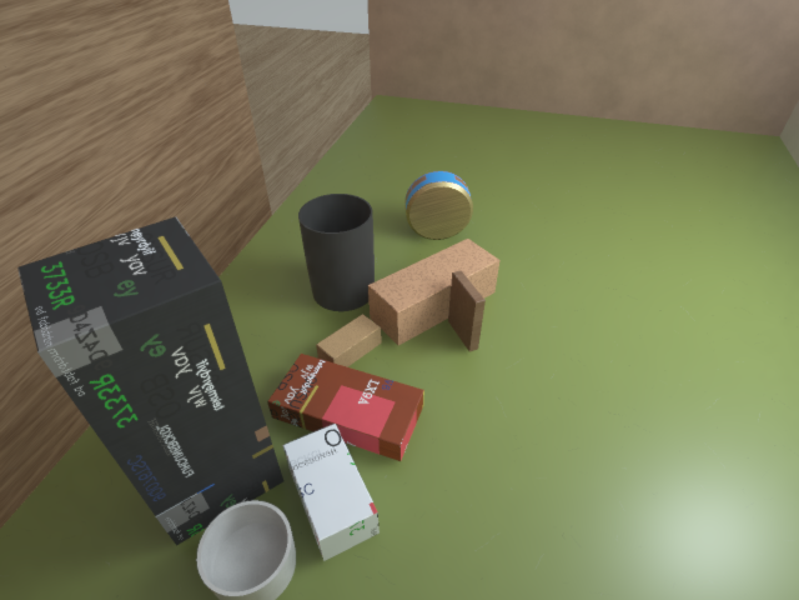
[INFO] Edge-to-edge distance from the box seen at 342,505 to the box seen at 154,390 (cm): 0.7 centimeters
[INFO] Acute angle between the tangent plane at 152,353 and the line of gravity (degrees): 0°
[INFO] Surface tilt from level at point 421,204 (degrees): 89°
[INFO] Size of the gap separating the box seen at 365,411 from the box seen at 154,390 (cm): 1.8 centimeters
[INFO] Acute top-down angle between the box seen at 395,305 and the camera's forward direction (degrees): 54°
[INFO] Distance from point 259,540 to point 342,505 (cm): 7.1 centimeters
